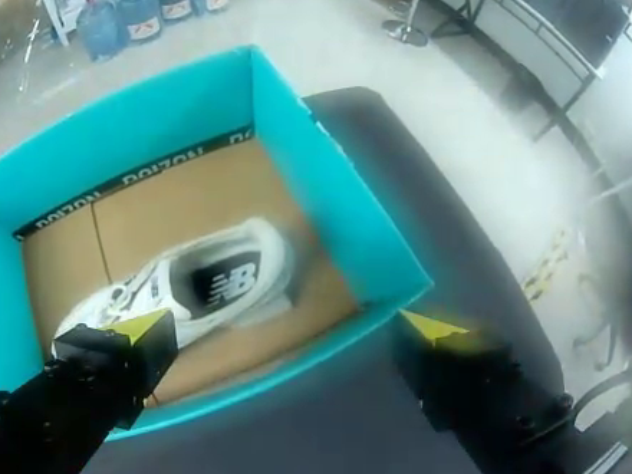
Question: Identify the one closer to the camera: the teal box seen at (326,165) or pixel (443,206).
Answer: teal box seen at (326,165)

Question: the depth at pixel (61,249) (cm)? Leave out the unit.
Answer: 29.8

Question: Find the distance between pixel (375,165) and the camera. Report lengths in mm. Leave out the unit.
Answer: 417

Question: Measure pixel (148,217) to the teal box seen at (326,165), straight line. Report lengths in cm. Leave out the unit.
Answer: 23.6

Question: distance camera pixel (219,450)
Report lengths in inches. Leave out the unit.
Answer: 10.4

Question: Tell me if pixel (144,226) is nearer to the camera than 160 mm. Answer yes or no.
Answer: No.

